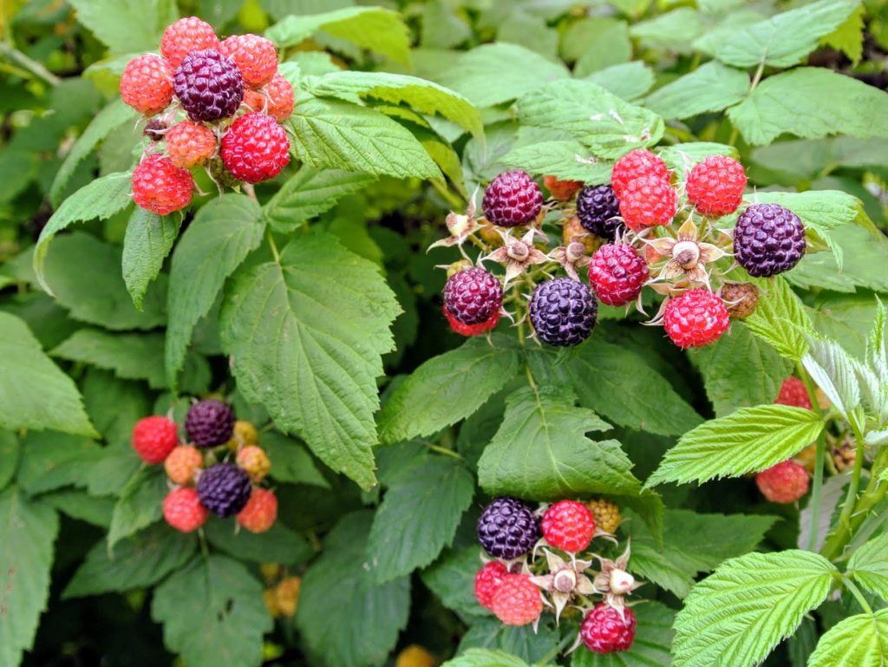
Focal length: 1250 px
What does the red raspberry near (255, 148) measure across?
1.3 centimetres

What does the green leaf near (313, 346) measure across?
3.4 centimetres

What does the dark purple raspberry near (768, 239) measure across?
1.3 centimetres

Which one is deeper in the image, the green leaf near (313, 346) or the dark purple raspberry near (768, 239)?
the green leaf

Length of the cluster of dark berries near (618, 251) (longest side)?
6.6 centimetres

